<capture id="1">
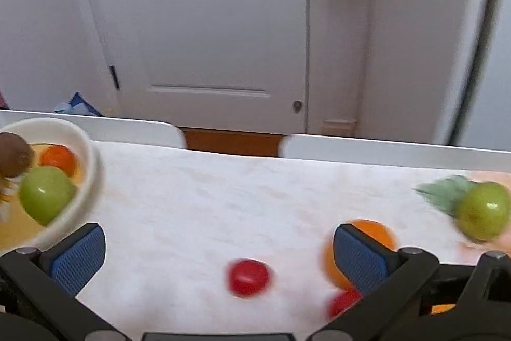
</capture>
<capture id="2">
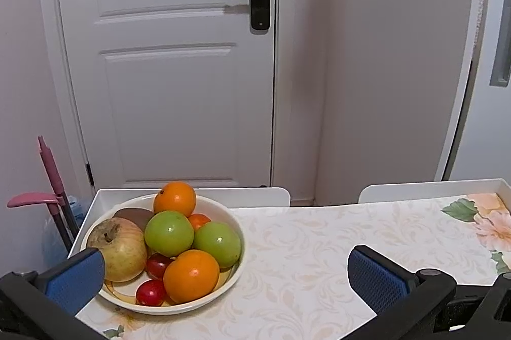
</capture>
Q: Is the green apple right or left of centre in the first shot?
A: left
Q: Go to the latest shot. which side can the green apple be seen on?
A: left
